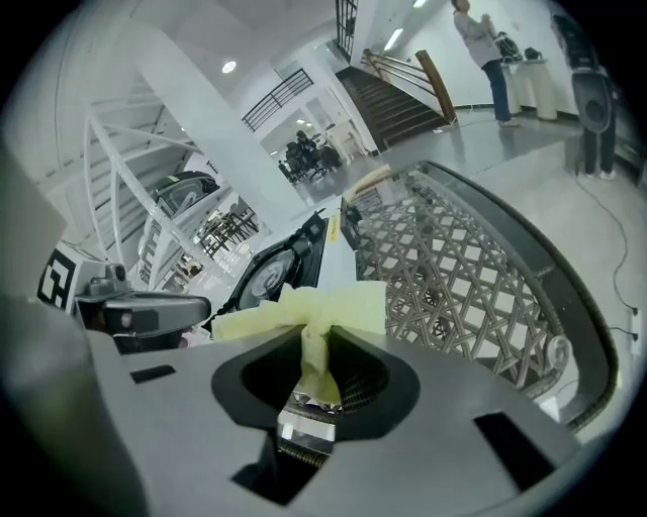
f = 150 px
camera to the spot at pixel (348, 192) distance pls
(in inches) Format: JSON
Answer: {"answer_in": 16.2}
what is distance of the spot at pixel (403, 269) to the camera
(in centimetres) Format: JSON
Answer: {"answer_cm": 21.8}
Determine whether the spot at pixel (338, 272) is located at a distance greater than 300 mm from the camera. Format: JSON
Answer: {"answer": false}
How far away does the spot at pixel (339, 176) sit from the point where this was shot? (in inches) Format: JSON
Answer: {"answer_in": 105.2}
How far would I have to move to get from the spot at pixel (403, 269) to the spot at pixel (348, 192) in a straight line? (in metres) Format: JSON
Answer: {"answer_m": 0.279}
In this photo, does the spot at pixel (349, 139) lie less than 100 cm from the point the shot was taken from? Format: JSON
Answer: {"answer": false}
